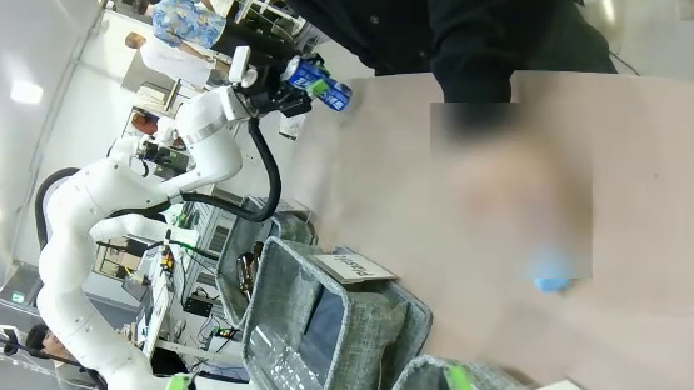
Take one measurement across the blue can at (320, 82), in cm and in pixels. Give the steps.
True span ≈ 13.7 cm
Endpoints: (288, 63), (350, 99)
Span in pixels = √((350 - 288)² + (99 - 63)²) = 72 px
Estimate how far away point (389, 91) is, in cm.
74.2
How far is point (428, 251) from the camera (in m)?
0.54
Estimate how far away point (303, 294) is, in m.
0.74
